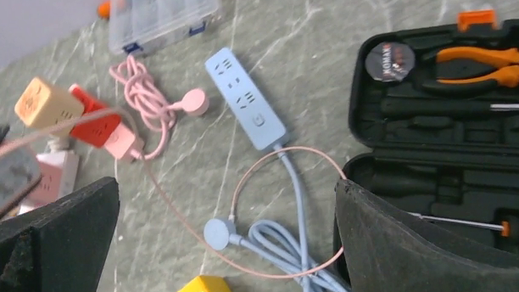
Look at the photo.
Is the beige cube at (46, 105) lost if only the left half of the frame is kept?
Answer: No
In a selfie-style mirrored version of this photo, is the beige cube at (46, 105) on the left side?
Answer: No
